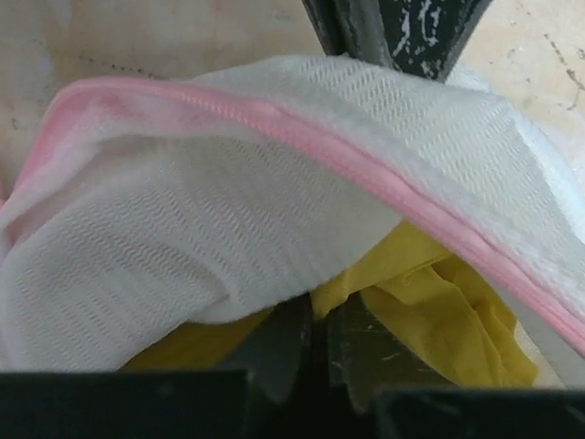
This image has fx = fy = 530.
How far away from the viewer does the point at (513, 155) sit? 9.0 cm
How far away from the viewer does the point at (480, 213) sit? 7.5 cm
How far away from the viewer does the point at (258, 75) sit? 9.1 cm
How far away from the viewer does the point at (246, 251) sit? 9.6 cm
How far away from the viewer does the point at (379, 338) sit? 9.3 cm
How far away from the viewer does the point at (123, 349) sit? 10.3 cm
